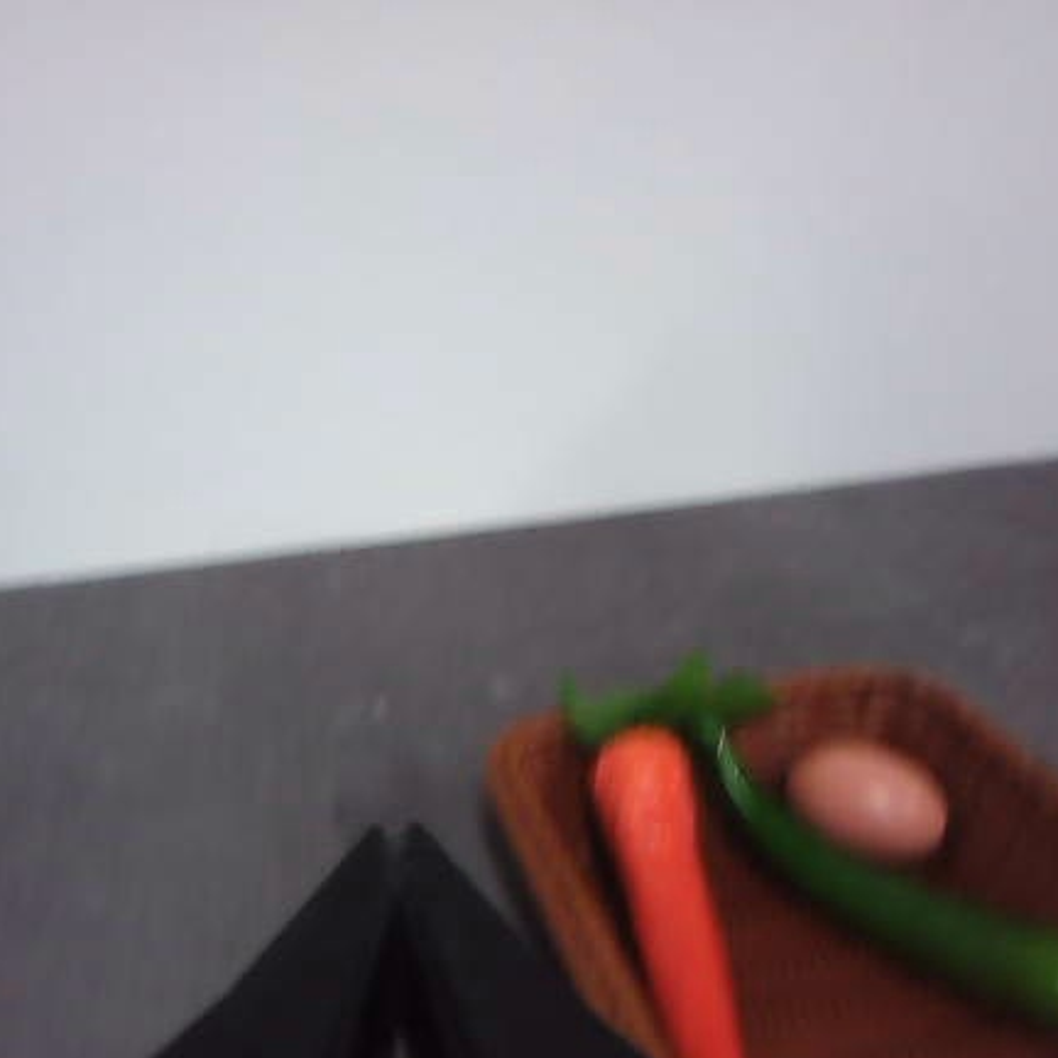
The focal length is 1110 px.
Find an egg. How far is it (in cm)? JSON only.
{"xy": [877, 802], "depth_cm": 42.9}
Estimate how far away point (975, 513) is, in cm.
75.2
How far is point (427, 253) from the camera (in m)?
0.698
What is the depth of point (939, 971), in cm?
38.3
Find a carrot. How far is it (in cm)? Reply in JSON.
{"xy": [642, 794], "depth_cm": 41.9}
